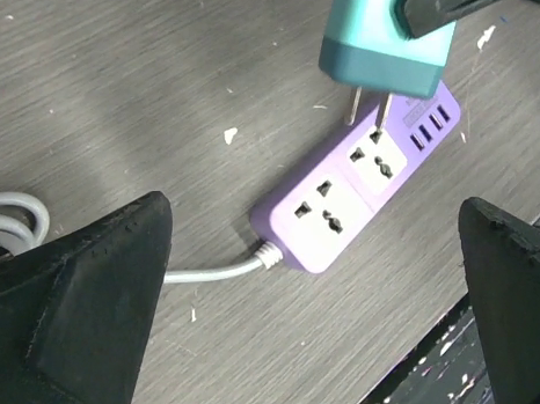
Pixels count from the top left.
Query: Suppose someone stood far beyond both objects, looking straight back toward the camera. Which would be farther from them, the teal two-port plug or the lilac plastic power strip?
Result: the teal two-port plug
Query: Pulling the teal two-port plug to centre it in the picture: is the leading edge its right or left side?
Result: left
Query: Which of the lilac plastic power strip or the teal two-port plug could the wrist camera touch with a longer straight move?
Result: the lilac plastic power strip
